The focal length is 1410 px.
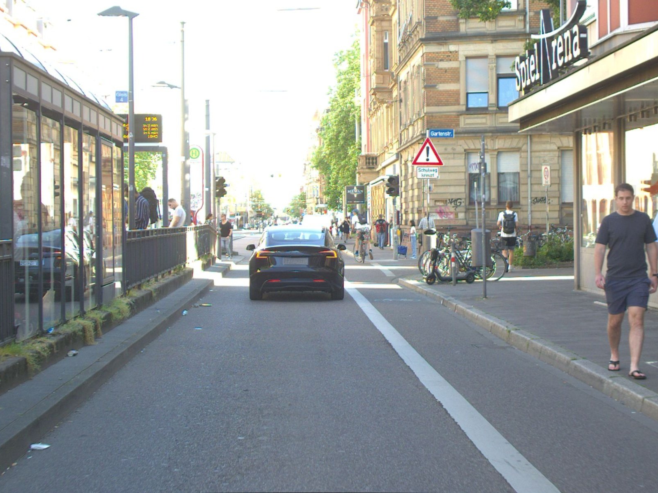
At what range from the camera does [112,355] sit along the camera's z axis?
14.4 m

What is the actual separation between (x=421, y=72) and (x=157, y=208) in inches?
1577

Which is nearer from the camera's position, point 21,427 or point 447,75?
point 21,427

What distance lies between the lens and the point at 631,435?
411 inches

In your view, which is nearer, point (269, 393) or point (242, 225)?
point (269, 393)

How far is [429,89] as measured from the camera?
58.3m

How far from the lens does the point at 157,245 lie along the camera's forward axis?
23.3 metres

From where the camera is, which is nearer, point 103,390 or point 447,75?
point 103,390

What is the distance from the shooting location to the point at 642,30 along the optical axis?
20.4m

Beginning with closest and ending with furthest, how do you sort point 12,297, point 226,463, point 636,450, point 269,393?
point 226,463 < point 636,450 < point 12,297 < point 269,393

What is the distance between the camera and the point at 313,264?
2621 centimetres

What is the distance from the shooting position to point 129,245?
19331mm

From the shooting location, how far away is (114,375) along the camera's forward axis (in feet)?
43.3

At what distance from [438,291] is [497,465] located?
811 inches

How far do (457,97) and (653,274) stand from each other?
42.6 metres

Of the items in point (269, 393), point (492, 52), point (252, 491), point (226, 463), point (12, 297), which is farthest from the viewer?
point (492, 52)

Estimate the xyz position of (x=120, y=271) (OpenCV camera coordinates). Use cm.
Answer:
(-266, 32, 1798)

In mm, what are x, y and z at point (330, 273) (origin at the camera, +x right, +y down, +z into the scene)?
(37, 499, 26304)

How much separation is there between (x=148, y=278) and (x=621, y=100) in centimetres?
763

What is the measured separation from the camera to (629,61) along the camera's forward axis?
17887 mm

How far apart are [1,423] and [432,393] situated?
4677 mm

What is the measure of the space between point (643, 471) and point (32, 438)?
3898mm

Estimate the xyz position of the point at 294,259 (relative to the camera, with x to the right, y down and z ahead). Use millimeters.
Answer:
(-629, 243, 25908)
